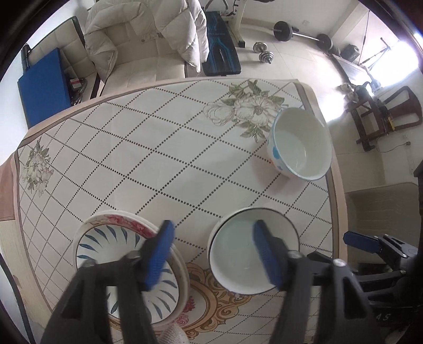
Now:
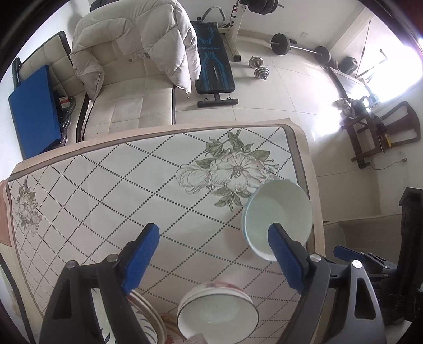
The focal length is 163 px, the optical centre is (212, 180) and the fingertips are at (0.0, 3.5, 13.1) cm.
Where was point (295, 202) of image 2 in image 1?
[312, 136]
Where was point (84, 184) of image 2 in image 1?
[107, 126]
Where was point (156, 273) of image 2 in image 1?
[181, 208]
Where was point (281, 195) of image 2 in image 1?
[299, 130]
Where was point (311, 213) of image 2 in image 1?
[329, 146]
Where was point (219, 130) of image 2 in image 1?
[238, 79]
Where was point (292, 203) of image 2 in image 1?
[310, 137]
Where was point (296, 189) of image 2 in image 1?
[312, 120]
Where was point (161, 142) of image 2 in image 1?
[188, 85]
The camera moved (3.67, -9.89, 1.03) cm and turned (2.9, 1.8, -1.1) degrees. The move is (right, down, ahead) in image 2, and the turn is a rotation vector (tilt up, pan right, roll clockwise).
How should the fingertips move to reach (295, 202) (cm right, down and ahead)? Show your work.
Same point in image 1: (312, 136)
Lens distortion: too large to triangulate
Estimated depth ≈ 23.3 cm
Right of the camera ≈ 13.2 cm
Down from the camera ≈ 3.5 cm
From the fingertips = (right, down, depth) - fingertips = (13.2, 3.5, 23.3) - (0.0, 3.5, 13.1) = (13.2, 0.0, 10.2) cm
If I closed now, would that point be between the fingertips? no
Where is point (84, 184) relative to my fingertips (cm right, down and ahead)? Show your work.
Same point in image 1: (107, 126)
Lens distortion: too large to triangulate
Estimated depth ≈ 23.1 cm
Right of the camera ≈ -23.7 cm
Down from the camera ≈ 0.7 cm
From the fingertips = (right, down, depth) - fingertips = (-23.7, 0.7, 23.1) - (0.0, 3.5, 13.1) = (-23.7, -2.8, 10.0) cm
If I closed now, would that point be between the fingertips? no
